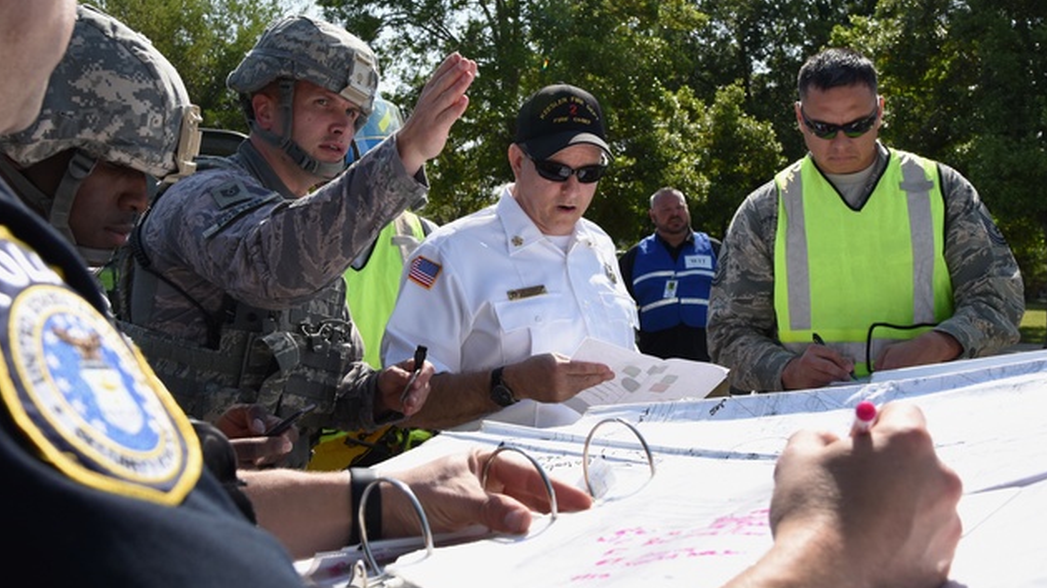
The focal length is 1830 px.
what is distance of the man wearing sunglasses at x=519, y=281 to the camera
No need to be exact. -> 3.4 m.
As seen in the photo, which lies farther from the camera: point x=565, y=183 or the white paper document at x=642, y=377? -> Point x=565, y=183.
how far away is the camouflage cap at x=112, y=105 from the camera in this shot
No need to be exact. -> 2.6 m.
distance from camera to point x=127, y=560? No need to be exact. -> 1.3 m.
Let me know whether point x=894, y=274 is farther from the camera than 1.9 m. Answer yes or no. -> Yes.
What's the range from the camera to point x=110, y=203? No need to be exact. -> 2.7 m.
